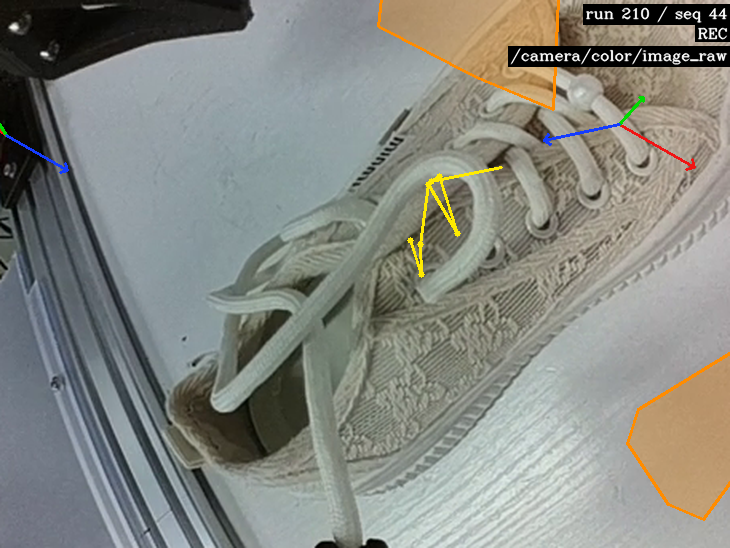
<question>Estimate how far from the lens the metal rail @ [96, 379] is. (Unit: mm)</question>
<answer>It's roughly 310 millimeters from the lens.</answer>
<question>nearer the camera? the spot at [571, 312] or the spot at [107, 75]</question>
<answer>The spot at [571, 312] sits closer.</answer>
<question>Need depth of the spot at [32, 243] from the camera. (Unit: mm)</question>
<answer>The camera is 380 millimeters from the spot at [32, 243].</answer>
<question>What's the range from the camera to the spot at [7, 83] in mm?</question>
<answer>The camera is 414 millimeters from the spot at [7, 83].</answer>
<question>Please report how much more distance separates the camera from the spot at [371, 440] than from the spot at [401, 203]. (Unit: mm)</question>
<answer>Approximately 26 millimeters.</answer>
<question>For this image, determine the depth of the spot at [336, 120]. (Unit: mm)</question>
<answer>It's about 243 millimeters away.</answer>
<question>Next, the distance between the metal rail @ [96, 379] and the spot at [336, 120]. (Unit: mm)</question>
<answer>Around 215 millimeters.</answer>
